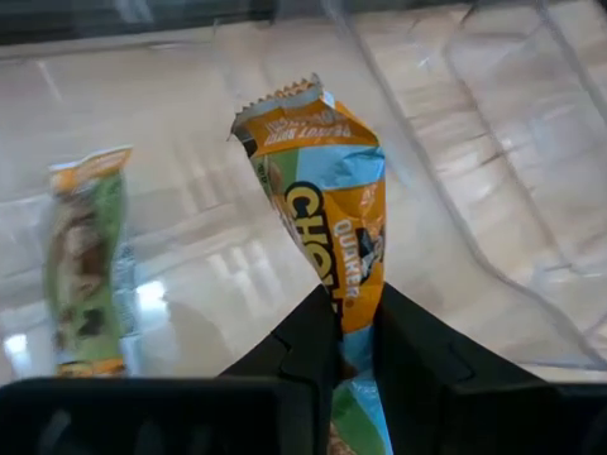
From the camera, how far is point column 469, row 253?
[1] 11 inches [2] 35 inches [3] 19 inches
[1] 11 inches
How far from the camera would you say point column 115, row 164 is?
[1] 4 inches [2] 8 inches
[2] 8 inches
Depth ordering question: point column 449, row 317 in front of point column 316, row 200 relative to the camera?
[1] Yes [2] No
[2] No
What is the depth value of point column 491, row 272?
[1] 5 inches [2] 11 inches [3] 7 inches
[2] 11 inches
